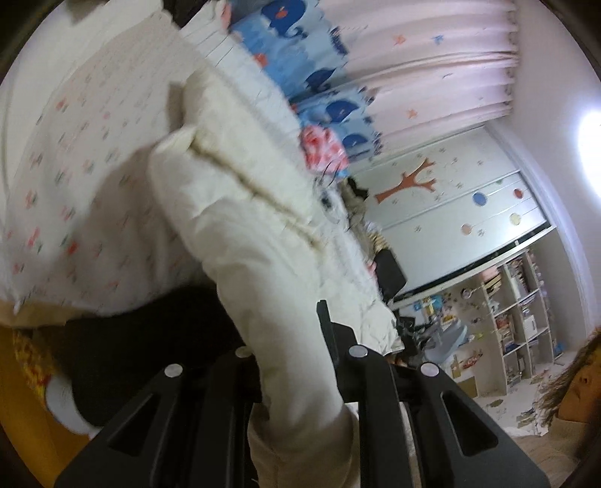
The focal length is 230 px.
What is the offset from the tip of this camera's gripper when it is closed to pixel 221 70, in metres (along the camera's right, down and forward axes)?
(-0.272, -0.652, 0.443)

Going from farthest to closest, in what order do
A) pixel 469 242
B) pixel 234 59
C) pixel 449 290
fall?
pixel 449 290 → pixel 469 242 → pixel 234 59

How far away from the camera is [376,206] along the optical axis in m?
1.980

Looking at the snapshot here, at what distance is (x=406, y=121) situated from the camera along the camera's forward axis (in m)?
1.468

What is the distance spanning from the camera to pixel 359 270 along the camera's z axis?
1.182 m

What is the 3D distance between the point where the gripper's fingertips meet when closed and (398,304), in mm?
1761

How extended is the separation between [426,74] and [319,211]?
124.8cm

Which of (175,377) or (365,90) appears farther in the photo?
(365,90)

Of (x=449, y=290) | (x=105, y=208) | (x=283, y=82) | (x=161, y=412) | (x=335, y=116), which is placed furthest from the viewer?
(x=449, y=290)

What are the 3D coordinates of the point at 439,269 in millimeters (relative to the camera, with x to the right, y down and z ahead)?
(1119, 144, 1633)

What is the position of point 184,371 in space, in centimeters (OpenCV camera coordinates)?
(-4.1, 4.2, 6.5)

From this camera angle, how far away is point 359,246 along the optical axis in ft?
4.569

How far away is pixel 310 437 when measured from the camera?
5.1 centimetres

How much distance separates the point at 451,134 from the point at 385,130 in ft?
2.905

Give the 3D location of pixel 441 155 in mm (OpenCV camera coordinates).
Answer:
(1341, -922, 1773)

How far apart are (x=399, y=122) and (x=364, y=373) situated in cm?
190.2

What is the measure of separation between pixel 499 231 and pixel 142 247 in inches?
87.52

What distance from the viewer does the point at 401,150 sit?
1.911 meters

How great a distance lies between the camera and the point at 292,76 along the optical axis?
1044 millimetres

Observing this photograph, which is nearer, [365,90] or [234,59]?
[234,59]

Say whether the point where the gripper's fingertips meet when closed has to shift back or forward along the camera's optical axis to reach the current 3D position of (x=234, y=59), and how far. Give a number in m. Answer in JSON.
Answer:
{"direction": "forward", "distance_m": 0.528}

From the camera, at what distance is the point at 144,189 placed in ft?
0.621

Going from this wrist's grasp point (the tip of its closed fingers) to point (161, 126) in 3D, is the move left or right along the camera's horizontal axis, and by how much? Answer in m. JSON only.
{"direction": "left", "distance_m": 0.196}

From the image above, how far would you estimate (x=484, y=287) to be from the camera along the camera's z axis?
1.595 m

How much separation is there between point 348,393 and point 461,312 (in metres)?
2.379

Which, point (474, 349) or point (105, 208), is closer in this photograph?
point (105, 208)

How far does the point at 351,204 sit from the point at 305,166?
1.444 feet
